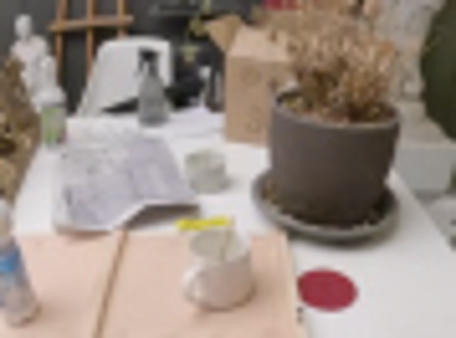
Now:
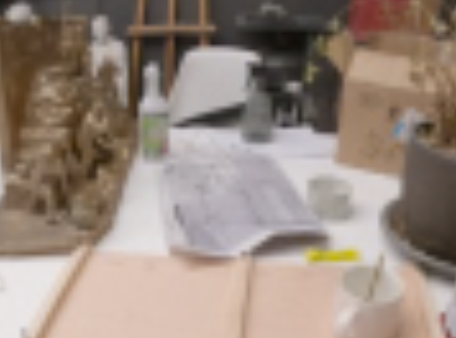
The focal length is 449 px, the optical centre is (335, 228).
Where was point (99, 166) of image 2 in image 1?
[2, 156]
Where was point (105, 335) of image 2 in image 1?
out of view
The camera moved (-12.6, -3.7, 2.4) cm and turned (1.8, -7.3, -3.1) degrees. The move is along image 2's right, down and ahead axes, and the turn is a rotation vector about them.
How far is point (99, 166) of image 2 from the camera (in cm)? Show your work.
In image 1: (2, 156)
Lens distortion: too large to triangulate
Estimated depth ≈ 84.2 cm
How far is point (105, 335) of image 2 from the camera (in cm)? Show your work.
In image 1: out of view, so can't triangulate
Estimated depth ≈ 52.9 cm
